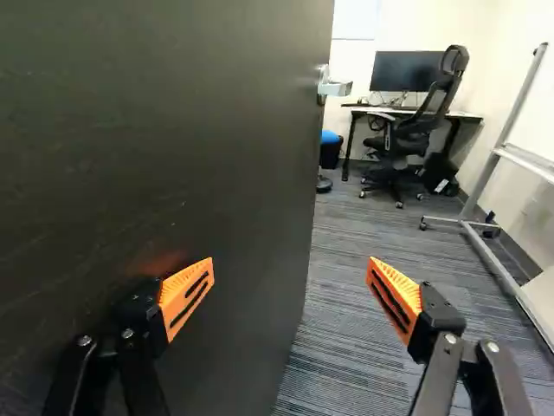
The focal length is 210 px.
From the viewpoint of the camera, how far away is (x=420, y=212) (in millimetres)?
1911

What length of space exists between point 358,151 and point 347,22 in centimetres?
141.7

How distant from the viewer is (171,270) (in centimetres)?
17.3

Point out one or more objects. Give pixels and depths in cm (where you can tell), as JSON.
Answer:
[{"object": "monitor", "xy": [402, 71], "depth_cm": 207.3}, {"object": "handle", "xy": [335, 87]}, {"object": "whiteboard", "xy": [533, 155]}, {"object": "desk", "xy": [464, 116], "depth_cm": 199.1}, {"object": "chair", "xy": [415, 131], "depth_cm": 172.8}]

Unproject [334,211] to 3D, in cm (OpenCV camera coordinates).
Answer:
(46.3, -4.7, 191.1)

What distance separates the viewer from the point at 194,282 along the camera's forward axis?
0.516 ft

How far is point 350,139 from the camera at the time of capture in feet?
8.538

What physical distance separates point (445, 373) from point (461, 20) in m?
3.333

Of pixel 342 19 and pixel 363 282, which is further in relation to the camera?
pixel 342 19

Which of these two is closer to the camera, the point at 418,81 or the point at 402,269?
the point at 402,269

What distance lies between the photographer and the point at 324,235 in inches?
63.81

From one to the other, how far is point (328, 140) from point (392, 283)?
6.744ft

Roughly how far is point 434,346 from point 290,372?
37.12 inches

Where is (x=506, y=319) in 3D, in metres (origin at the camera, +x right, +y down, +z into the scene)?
(1.152, 0.532, 1.029)

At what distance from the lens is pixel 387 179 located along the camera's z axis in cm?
238.7

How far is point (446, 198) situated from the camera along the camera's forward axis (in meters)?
2.177

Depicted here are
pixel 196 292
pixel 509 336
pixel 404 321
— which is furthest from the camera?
pixel 509 336

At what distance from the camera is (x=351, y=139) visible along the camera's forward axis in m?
2.599
